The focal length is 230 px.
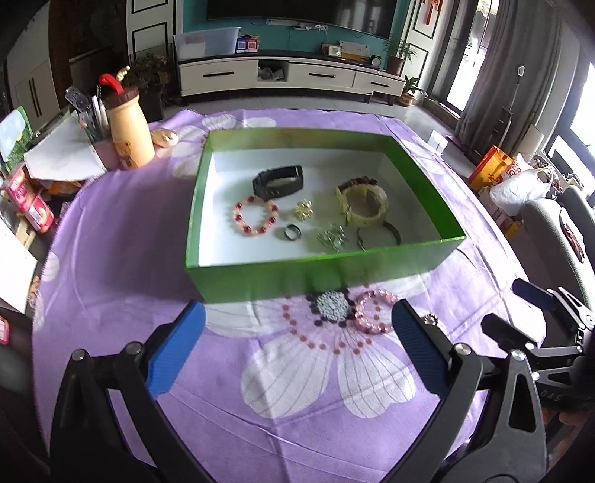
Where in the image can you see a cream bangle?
(366,203)

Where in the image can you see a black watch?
(278,181)

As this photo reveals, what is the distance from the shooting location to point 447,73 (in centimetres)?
188.3

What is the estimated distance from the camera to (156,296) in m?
0.201

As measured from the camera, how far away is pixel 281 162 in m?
0.334

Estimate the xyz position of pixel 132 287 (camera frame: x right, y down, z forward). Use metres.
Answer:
(-0.183, 0.058, 0.201)

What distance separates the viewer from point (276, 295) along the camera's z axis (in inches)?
8.48

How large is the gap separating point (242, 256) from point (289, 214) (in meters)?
0.084

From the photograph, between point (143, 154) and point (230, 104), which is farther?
point (230, 104)

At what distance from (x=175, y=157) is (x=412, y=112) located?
2.635m

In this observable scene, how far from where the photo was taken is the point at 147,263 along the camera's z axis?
22.2cm

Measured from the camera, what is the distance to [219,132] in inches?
10.74

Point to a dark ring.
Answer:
(293, 233)

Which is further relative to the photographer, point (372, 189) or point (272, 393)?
point (372, 189)

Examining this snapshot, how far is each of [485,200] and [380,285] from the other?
127.6 centimetres

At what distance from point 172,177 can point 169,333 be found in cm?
30.8

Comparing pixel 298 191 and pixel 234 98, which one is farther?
pixel 234 98

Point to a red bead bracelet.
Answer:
[256,219]

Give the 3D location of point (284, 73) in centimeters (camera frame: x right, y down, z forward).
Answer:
(-10.6, -134.5, 154.8)

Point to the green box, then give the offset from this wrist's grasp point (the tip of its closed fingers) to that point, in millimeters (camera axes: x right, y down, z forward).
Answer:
(319, 276), offset (20, 1, 65)

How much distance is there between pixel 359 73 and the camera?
1618 millimetres

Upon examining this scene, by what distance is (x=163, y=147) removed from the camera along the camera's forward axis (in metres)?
0.363
